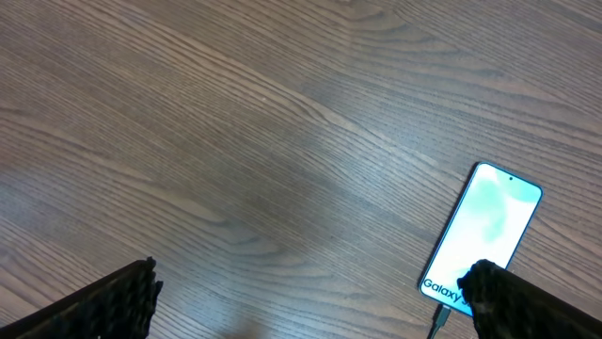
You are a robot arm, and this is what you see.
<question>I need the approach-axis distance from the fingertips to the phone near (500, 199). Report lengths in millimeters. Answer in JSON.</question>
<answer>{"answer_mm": 208}</answer>
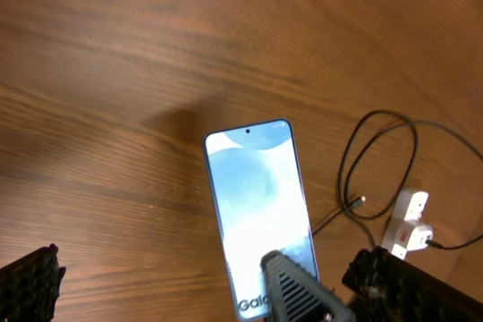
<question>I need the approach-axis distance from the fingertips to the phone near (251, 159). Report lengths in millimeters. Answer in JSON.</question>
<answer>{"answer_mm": 143}</answer>
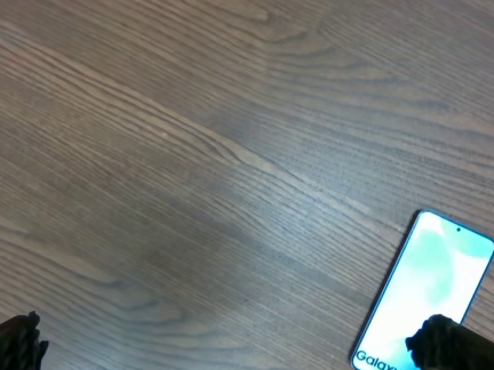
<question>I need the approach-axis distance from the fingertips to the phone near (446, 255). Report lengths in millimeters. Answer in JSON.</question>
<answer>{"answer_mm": 208}</answer>
